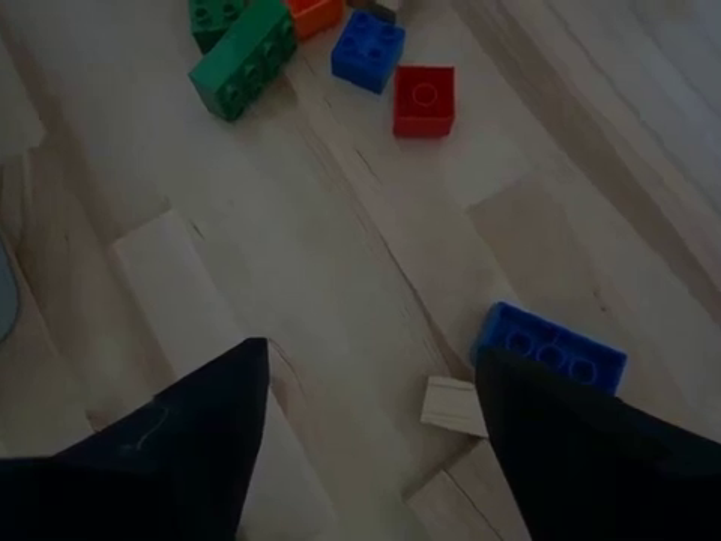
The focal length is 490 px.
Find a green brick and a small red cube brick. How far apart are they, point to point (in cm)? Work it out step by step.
Green brick: at (235, 69), depth ~ 25.6 cm
Small red cube brick: at (422, 81), depth ~ 26.4 cm
Offset across the image ~ 10.1 cm
Depth offset = 26.4 - 25.6 = 0.8 cm
Straight-line distance = sqrt(offset across the image**2 + depth offset**2) = sqrt(10.1**2 + 0.8**2) = 10.1 cm
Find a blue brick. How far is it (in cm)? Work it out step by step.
Position in the image: (365, 54)
Edges: (339, 39), (396, 64)
Span in pixels = sqrt((396 - 339)**2 + (64 - 39)**2) = 62 px
Physical span ~ 3.5 cm
Depth = focal length * physical span / span in pixels = 490 * 3.5 / 62 = 27.7 cm
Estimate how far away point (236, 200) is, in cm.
27.7
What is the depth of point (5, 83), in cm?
29.8
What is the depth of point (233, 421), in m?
0.08
